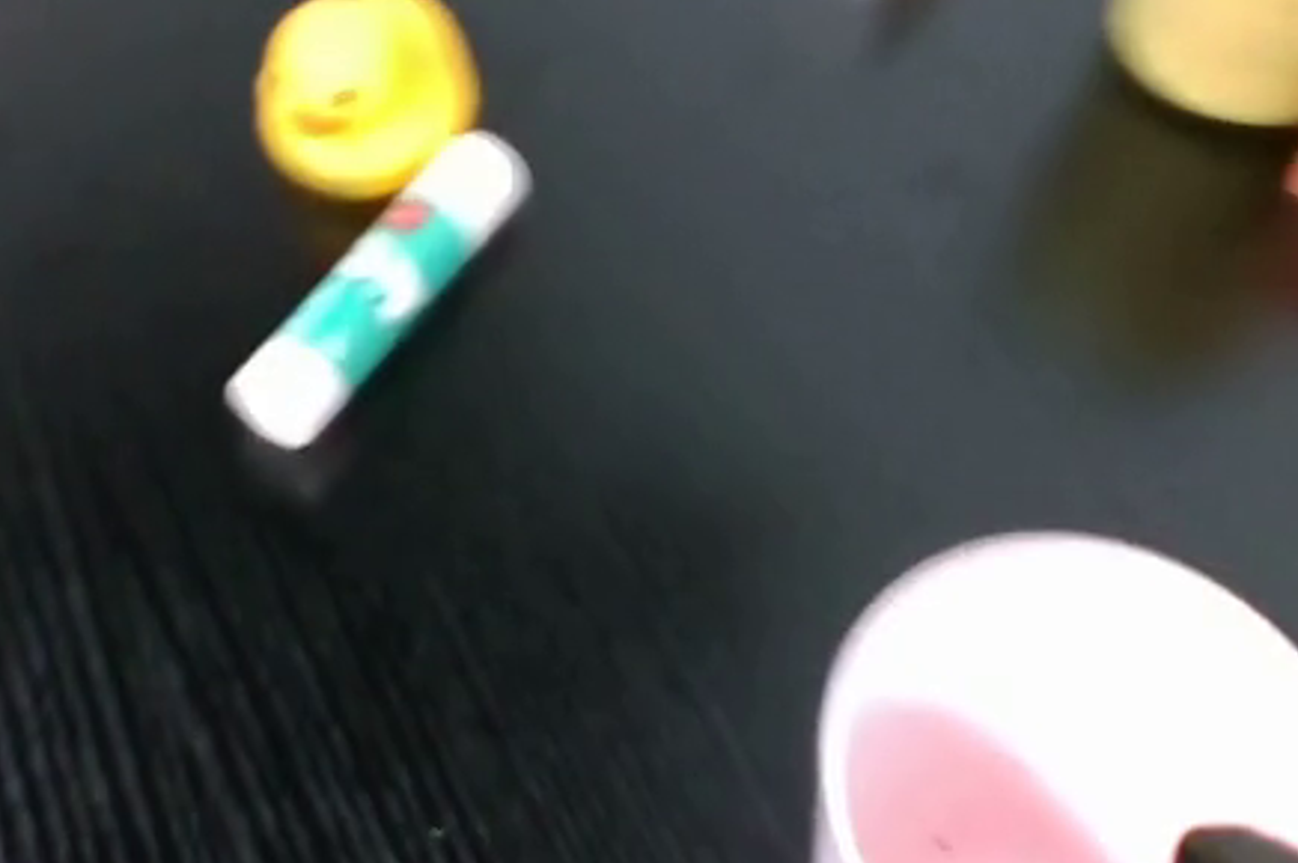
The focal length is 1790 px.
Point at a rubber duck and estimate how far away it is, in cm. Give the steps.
Location: (367, 72)
Opposite edges: (257, 93), (477, 93)
Apparent size = 477 - 257 = 220 px
Real size ~ 5.3 cm
Depth = focal length * real size / apparent size = 1790 * 5.3 / 220 = 43.1 cm
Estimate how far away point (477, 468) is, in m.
0.393
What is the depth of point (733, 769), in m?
0.361
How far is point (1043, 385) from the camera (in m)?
0.412
